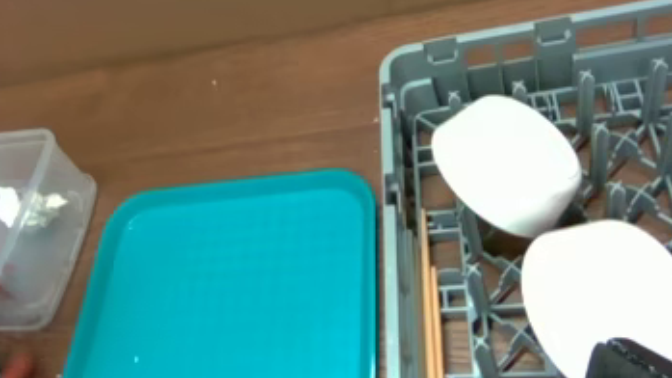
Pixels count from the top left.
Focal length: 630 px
farthest of pixel x=255, y=85 and the white napkin at x=29, y=205	Pixel x=255, y=85
camera-to-pixel x=52, y=201 distance	25.4in
pixel x=270, y=54 to pixel x=547, y=143 depth separation	11.4in
pixel x=557, y=357 camera range	15.8in
pixel x=545, y=27 distance from viewpoint	21.1in
pixel x=646, y=313 z distance from camera	15.6in
